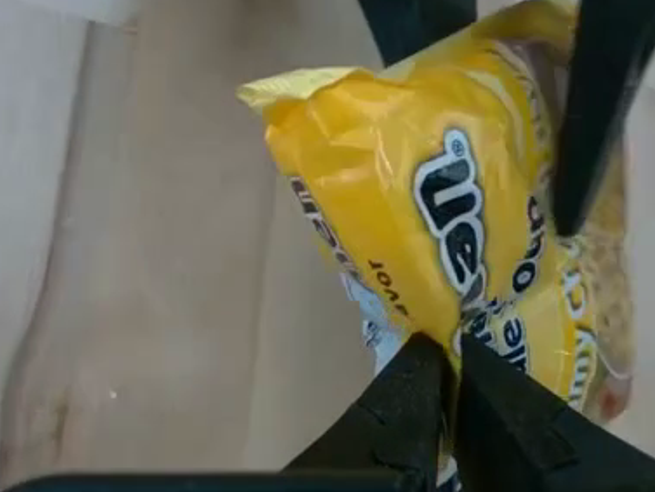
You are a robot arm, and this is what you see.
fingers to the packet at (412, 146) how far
Roughly 42 millimeters
